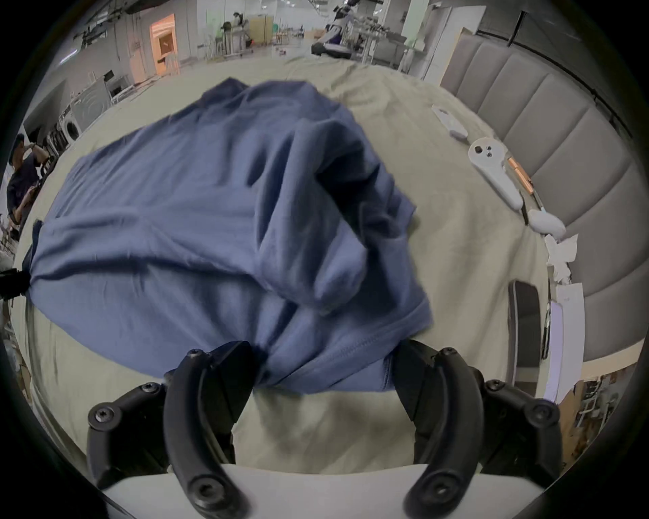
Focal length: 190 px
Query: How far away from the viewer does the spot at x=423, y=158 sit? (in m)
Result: 0.196 meters
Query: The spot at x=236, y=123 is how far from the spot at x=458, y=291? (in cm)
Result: 27.7 centimeters
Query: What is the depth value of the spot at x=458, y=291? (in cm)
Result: 13.0 centimeters
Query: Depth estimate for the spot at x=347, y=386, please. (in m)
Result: 0.097 meters
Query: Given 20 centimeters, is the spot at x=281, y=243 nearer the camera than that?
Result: yes
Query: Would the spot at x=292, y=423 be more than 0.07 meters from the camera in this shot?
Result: yes
